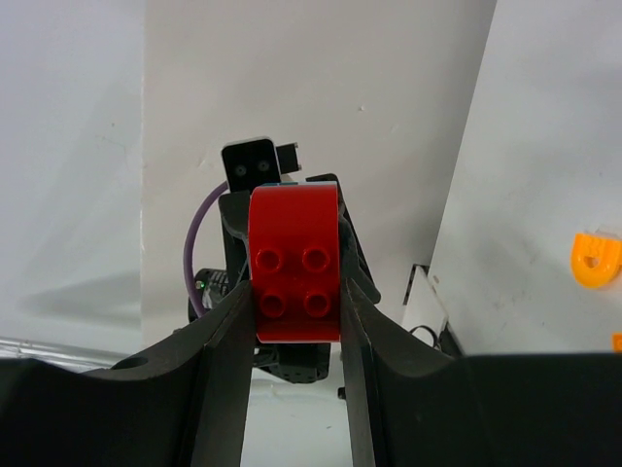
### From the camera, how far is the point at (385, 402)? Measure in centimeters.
5.4

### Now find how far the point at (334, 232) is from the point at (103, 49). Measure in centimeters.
75.0

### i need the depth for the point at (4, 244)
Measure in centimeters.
81.4

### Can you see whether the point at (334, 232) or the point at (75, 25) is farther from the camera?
point at (75, 25)

